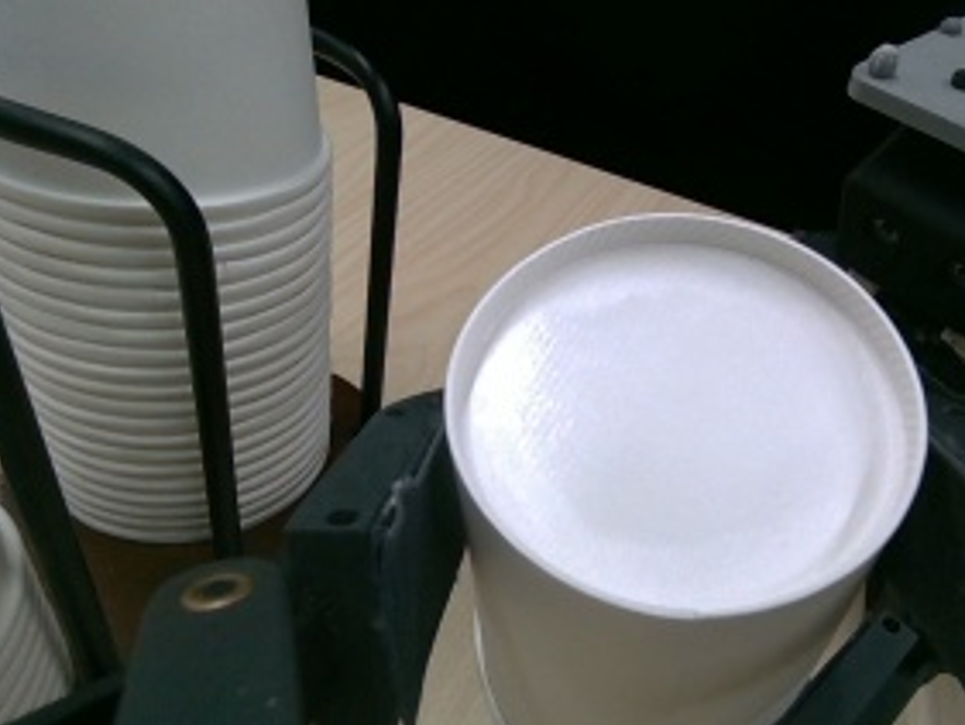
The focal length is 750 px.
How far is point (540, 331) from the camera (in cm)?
9.1
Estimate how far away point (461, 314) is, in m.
0.335
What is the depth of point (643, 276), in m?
0.095
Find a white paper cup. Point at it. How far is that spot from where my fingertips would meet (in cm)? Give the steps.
Where the fingertips would meet: at (662, 445), depth ≈ 11.4 cm
White paper cup: at (678, 499), depth ≈ 8.1 cm
Forward = object depth − fingertip depth = 8.1 − 11.4 = -3.3 cm
Right of the fingertips ≈ -0.1 cm
Down from the fingertips ≈ 0.4 cm
Distance = √(forward² + right² + down²) = √((-3.3)² + (-0.1)² + 0.4²) = 3.3 cm
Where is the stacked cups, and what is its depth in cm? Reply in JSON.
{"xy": [145, 307], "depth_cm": 15.4}
